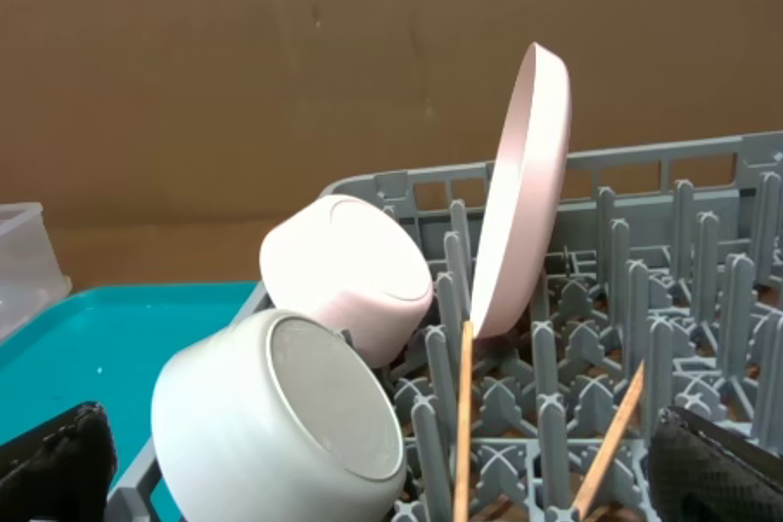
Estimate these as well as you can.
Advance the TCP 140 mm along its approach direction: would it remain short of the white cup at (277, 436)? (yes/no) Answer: no
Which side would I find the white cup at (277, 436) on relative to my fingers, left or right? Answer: left
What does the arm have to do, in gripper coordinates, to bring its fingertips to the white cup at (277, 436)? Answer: 36 mm to the left, 78 mm down and 77 mm forward
